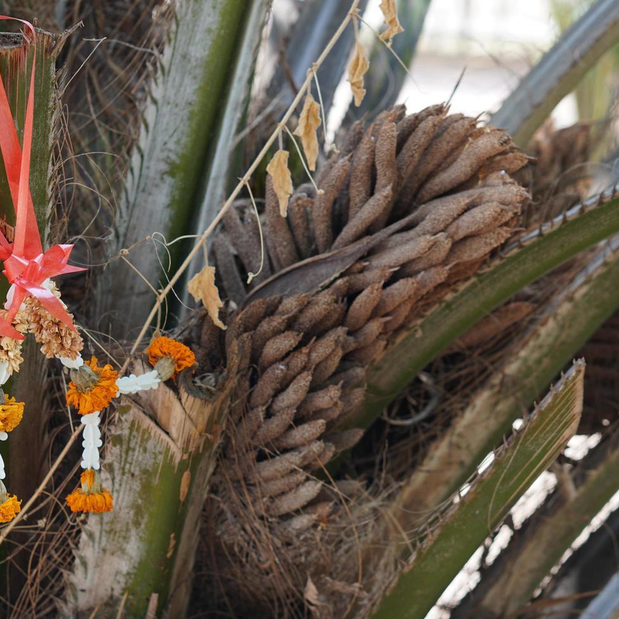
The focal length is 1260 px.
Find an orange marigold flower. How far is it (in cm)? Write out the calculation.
Pixel: (94, 391)
Edge pixels: (76, 407), (114, 369)
Size in the image = √((114 − 76)² + (407 − 369)²) = 54 px
Physical size ≈ 4.2 cm
Distance = focal length × physical size / size in the image = 1260 × 4.2 / 54 = 98.0 cm
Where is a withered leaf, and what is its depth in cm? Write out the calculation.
Pixel: (309, 130)
Edge pixels: (308, 93), (310, 169)
Size in the image = √((310 − 308)² + (169 − 93)²) = 76 px
Physical size ≈ 6.1 cm
Distance = focal length × physical size / size in the image = 1260 × 6.1 / 76 = 101.1 cm
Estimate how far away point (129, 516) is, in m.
1.100
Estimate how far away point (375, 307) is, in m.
1.141
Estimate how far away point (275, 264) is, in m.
1.191
